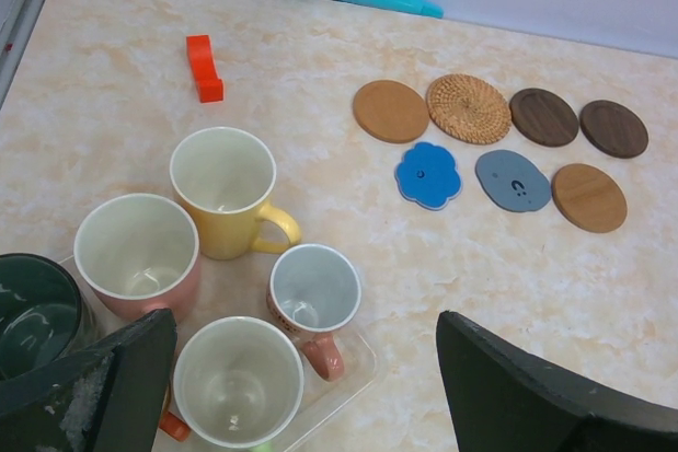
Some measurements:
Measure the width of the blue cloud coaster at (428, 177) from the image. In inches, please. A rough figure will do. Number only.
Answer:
3
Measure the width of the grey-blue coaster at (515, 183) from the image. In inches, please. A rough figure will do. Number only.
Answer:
3
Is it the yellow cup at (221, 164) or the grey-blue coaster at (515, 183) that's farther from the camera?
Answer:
grey-blue coaster
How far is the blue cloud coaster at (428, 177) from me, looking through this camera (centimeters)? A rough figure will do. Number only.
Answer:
52
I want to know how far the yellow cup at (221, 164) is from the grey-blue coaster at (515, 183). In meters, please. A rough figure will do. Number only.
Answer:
0.33
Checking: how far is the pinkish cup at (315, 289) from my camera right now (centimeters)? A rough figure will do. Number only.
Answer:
40
